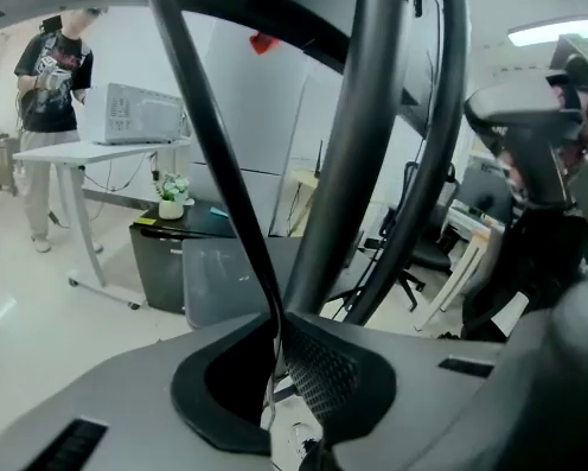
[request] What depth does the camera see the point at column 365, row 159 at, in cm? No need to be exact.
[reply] 13
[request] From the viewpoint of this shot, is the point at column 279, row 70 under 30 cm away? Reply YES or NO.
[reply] NO.
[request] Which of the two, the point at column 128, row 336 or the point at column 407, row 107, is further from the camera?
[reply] point at column 128, row 336
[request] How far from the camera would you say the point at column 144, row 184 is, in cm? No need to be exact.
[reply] 141
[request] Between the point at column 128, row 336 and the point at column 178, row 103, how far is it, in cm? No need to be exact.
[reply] 122
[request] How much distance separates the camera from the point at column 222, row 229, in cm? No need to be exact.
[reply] 72
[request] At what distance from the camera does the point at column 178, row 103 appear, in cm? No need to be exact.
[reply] 69
